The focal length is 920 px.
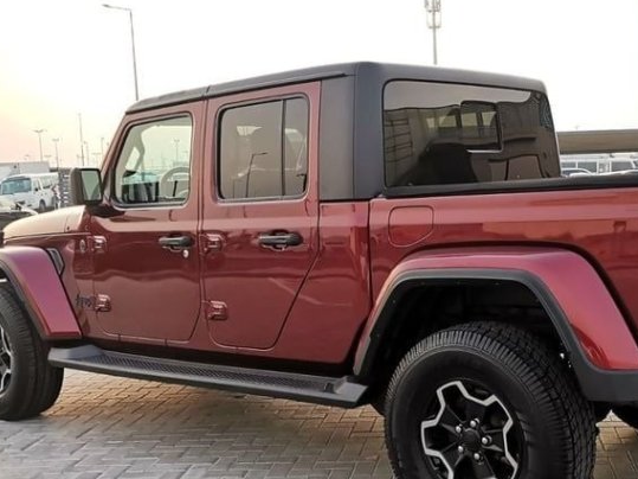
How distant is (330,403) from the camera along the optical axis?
14.6 ft

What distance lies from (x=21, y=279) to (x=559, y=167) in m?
3.49

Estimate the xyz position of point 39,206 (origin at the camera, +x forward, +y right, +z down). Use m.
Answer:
(33.39, -9.51, -1.08)

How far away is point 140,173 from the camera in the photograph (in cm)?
575

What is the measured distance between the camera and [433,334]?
13.1 ft

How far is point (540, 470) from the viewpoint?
360 cm

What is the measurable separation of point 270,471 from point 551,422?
6.69ft

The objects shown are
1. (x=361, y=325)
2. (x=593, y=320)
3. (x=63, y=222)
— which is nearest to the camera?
(x=593, y=320)

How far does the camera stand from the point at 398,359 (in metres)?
4.39

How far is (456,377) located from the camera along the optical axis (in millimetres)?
3856

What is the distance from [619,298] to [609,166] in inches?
1320

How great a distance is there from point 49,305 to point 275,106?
216 centimetres

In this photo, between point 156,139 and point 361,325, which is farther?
point 156,139

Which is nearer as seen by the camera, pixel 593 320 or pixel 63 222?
pixel 593 320

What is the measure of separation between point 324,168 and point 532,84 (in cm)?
169

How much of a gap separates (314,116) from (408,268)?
1067 mm

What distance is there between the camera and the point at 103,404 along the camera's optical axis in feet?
22.8

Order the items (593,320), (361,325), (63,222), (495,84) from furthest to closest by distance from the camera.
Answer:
1. (63,222)
2. (495,84)
3. (361,325)
4. (593,320)

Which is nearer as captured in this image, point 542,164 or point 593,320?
point 593,320

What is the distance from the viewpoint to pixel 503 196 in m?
3.80

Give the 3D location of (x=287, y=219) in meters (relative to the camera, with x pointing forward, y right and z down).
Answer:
(4.69, -0.15, -0.10)

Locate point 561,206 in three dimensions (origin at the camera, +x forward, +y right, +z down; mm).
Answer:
(3596, 963, -132)

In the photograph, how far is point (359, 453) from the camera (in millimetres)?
5339
